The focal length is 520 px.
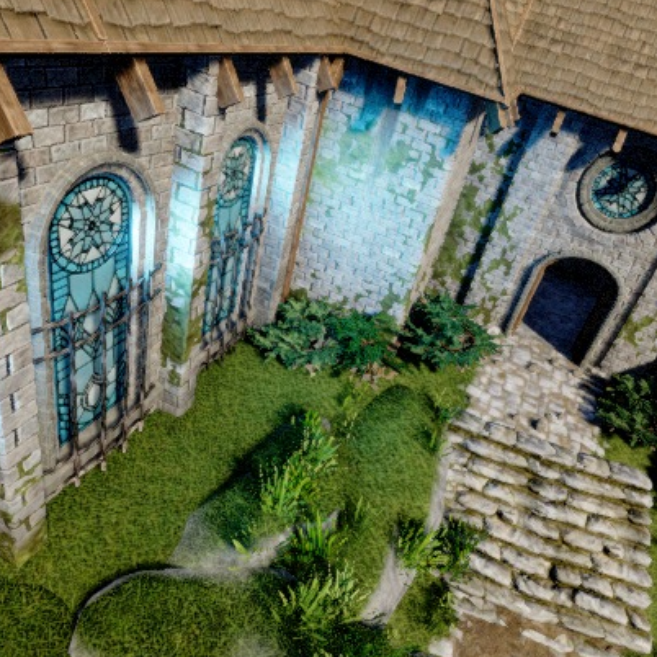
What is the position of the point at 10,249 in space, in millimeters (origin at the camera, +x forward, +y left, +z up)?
(4717, 2703, 698)

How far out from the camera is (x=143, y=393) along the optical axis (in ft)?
26.8

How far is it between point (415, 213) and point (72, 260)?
6.38 m

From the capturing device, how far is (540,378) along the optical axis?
12.7 metres

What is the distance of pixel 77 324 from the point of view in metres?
6.72

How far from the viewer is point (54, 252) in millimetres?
5883

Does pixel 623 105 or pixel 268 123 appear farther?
pixel 623 105

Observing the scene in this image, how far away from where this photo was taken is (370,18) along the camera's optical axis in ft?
29.0

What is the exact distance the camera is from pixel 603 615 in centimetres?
969

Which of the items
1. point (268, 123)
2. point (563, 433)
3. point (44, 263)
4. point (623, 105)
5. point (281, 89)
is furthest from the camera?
point (563, 433)

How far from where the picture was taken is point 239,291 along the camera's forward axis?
10.6 metres

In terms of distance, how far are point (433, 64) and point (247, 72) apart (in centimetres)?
322

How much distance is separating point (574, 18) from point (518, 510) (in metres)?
10.5

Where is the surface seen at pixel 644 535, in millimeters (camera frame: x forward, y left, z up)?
(10392, -6457, -4190)

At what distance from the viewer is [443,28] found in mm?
8524

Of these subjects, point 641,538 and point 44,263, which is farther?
point 641,538

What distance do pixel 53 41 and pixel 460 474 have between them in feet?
32.0

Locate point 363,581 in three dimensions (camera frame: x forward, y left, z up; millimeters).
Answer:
(7554, -526, -3514)

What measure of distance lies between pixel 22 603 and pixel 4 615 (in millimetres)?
190

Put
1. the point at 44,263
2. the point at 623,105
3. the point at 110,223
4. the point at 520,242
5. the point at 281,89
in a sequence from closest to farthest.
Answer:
the point at 44,263 < the point at 110,223 < the point at 281,89 < the point at 623,105 < the point at 520,242

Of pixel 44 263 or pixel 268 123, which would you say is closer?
pixel 44 263

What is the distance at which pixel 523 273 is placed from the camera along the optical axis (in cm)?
1283

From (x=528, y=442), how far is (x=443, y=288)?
4.73m
